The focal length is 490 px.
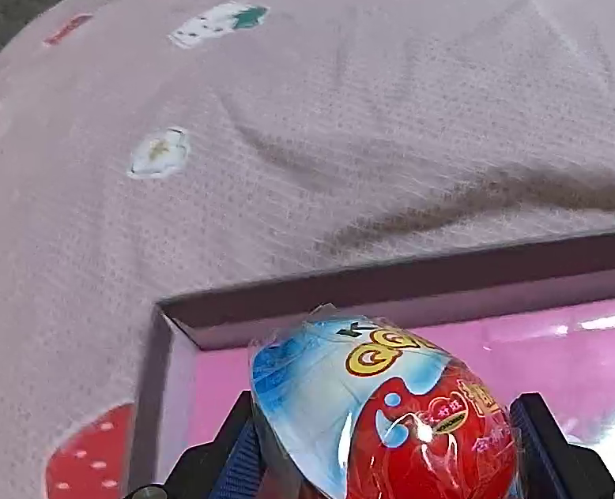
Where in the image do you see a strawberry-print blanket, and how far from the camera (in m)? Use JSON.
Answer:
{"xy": [404, 90], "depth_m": 0.217}

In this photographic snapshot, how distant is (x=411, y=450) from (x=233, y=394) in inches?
3.49

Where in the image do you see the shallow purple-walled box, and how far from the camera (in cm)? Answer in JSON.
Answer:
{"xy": [562, 268], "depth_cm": 13.4}

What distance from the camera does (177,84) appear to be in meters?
0.280

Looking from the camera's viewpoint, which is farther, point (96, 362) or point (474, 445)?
point (96, 362)

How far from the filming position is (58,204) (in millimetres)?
243

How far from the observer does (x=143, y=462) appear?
0.126 m

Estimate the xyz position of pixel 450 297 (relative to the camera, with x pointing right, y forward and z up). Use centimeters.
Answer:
(4.3, 14.4, -1.5)

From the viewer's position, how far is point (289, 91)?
0.239 meters

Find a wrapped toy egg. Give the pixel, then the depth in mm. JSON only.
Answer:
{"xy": [396, 457], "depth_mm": 76}

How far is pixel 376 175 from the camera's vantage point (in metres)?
0.185

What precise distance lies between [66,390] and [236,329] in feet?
0.268

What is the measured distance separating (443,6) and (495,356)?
0.228 m

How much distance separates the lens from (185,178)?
22.0 centimetres

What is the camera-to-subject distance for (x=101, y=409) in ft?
0.543

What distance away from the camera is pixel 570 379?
12.6 cm

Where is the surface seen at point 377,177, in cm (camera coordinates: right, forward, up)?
(2.6, 18.4, 2.8)

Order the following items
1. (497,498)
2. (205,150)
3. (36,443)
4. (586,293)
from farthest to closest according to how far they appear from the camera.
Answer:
(205,150) > (36,443) > (586,293) > (497,498)

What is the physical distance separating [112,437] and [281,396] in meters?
0.102

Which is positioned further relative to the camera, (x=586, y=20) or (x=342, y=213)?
(x=586, y=20)
